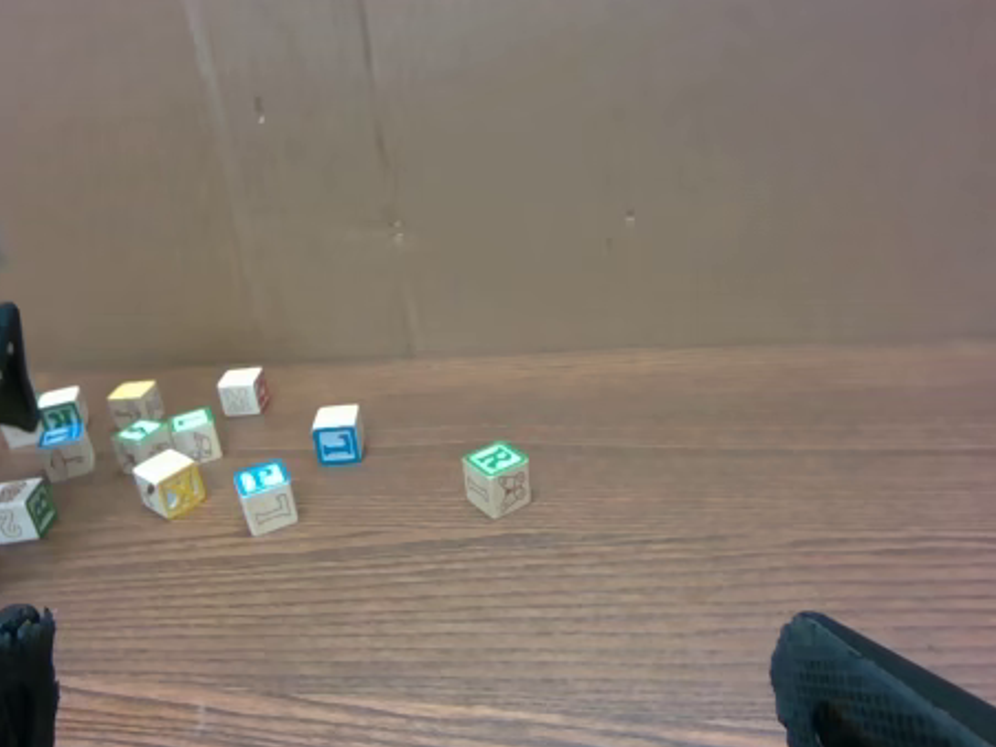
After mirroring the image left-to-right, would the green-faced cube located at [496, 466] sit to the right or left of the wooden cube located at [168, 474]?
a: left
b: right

a

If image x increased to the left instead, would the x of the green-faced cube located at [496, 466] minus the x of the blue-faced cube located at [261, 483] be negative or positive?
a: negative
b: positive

a

